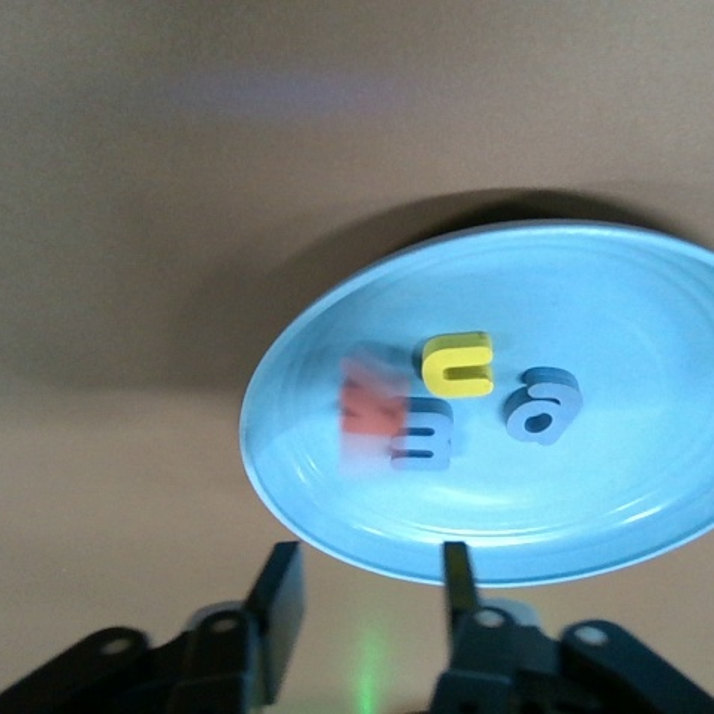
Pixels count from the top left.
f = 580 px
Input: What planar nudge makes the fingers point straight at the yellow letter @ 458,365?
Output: 3 centimetres right and 5 centimetres up, roughly.
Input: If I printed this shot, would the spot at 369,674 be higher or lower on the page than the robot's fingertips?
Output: The spot at 369,674 is lower in the shot.
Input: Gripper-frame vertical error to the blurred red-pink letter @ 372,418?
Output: It's 3 centimetres up in the gripper's frame.
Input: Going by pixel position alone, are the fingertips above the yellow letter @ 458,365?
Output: No.
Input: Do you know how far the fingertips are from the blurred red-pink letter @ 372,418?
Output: Close to 6 centimetres.
